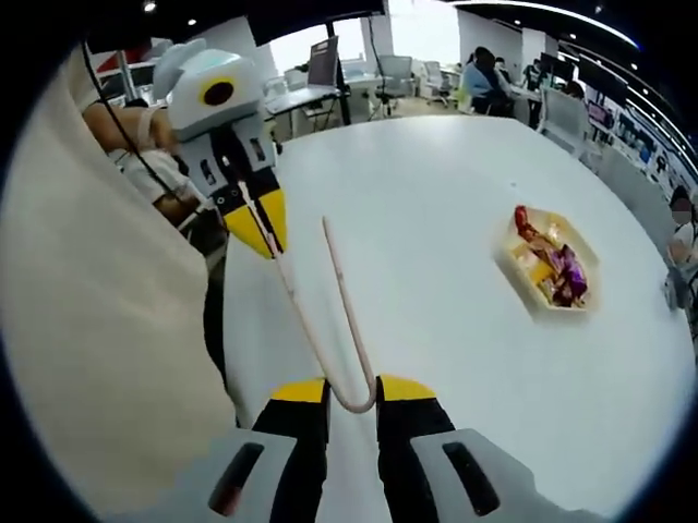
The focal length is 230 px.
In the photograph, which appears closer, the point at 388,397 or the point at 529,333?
the point at 388,397

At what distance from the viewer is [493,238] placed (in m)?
0.312

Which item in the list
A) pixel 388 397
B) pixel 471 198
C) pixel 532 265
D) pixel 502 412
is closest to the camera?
pixel 388 397

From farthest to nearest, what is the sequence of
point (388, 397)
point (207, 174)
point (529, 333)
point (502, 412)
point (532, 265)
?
1. point (532, 265)
2. point (529, 333)
3. point (502, 412)
4. point (207, 174)
5. point (388, 397)

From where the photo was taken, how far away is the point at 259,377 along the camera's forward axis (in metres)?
0.232

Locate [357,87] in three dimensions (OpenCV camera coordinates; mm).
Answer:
(39, -1645, 1605)

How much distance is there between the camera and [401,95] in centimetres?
201.5

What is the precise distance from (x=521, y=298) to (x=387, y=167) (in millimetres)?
368

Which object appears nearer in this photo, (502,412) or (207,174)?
(207,174)

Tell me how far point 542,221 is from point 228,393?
21.31 inches

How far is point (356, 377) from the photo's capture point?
0.224 meters

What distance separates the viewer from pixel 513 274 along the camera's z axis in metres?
0.269

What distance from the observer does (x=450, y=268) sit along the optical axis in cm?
28.9

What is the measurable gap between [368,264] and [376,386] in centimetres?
21.5

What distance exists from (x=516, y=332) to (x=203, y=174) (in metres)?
0.359

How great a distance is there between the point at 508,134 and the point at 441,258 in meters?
0.707

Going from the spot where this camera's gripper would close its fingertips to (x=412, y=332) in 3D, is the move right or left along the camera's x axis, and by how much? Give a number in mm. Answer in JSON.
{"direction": "right", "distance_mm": 56}

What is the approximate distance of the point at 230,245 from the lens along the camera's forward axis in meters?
0.372

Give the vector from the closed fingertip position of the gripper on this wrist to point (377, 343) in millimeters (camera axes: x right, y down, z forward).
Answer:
(16, 26, 116)

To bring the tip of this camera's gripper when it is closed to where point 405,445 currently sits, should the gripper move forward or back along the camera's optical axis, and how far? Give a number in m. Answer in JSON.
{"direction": "back", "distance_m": 0.075}

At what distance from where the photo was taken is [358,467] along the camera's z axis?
164 millimetres

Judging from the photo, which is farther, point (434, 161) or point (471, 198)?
point (434, 161)

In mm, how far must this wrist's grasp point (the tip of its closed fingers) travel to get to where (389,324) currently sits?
132

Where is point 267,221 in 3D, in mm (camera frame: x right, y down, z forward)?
(-67, -38, 170)

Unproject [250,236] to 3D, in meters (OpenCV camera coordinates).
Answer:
(-0.076, -0.025, 0.159)

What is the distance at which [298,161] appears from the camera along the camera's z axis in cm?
53.0

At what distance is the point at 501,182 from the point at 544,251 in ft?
0.748
